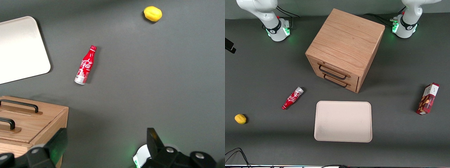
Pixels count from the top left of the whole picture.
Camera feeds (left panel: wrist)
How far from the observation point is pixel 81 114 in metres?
0.684

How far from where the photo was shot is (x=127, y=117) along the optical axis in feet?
2.265

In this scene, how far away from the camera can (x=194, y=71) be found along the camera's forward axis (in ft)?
2.134

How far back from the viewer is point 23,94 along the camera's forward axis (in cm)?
66.3

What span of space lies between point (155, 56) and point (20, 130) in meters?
0.598

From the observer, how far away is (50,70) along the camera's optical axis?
2.113 ft

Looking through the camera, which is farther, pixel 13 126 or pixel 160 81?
pixel 160 81

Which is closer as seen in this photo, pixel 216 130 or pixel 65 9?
pixel 65 9

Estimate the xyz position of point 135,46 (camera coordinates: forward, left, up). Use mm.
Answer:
(628, -99, 176)

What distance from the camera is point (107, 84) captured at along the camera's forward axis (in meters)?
0.658

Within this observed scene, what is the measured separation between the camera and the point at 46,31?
618mm

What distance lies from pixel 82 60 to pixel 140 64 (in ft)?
0.905

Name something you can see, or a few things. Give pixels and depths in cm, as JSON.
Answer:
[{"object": "bottle", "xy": [85, 65], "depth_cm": 60.4}]

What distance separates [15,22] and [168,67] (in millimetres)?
735

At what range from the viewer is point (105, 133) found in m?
0.703

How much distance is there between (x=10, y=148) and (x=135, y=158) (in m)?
0.585

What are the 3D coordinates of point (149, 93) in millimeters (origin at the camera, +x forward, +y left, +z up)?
(669, -177, -45)

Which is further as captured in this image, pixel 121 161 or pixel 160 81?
pixel 121 161
